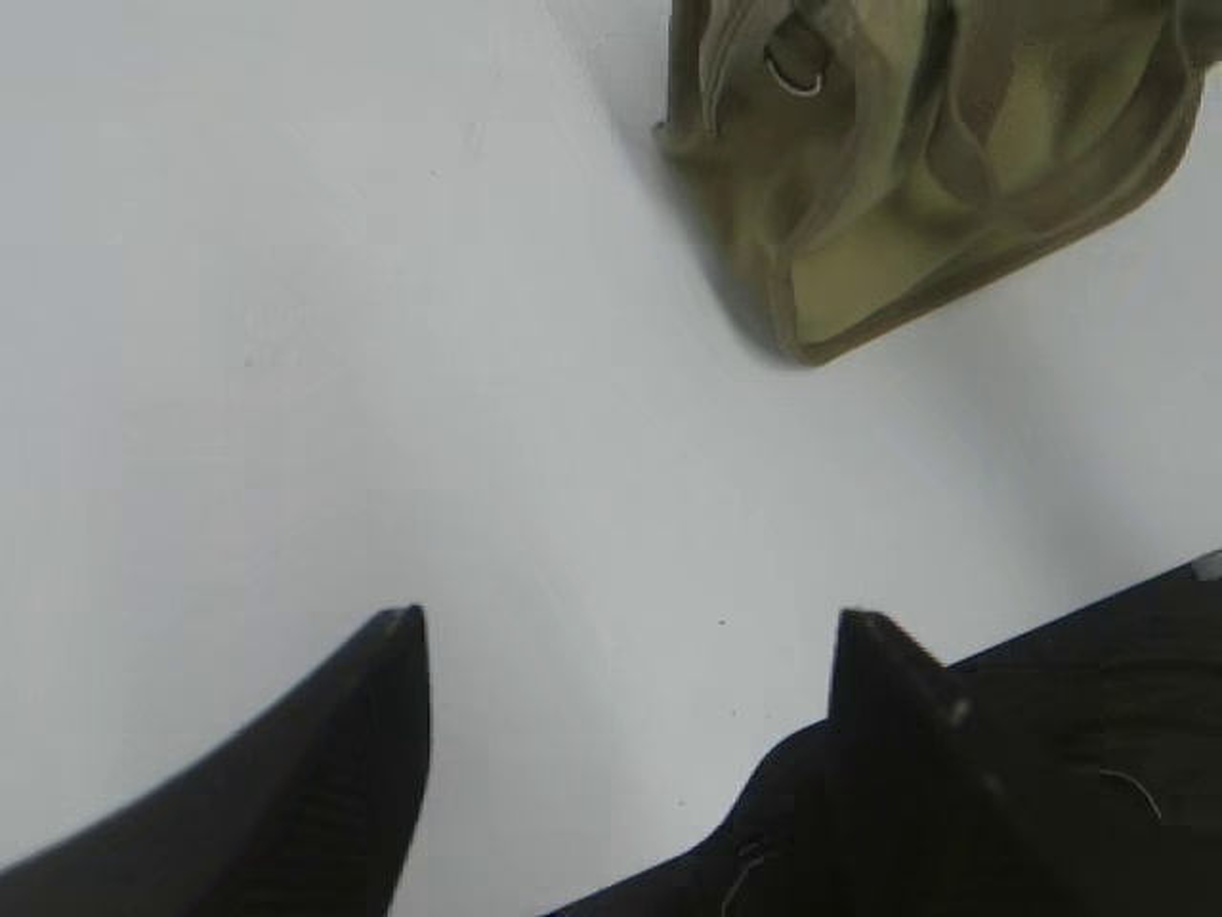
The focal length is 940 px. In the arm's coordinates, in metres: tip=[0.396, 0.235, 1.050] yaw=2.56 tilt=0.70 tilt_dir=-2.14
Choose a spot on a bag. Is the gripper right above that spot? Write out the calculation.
Bag: at (881, 153)
Going straight down, the gripper lands at: (626, 731)
Gap right in the image ≈ 0.089 m
Gap up in the image ≈ 0.192 m
Image right, in the arm's axes = (cos(yaw), sin(yaw)) = (cos(2.56), sin(2.56)) = (-0.836, 0.549)
Image up, in the arm's axes = (-sin(yaw), cos(yaw)) = (-0.549, -0.836)
Move = gap right × image right + gap up × image up = 0.089 × (-0.836, 0.549) + 0.192 × (-0.549, -0.836) = (-0.180, -0.112) m
Goal = tip + move = (0.396, 0.235) + (-0.180, -0.112) = (0.216, 0.123) m
Distance to move = √((-0.180)² + (-0.112)²) = 0.212 m
Lined up (within 0.02 m)? 0.212 ≥ 0.02, so no
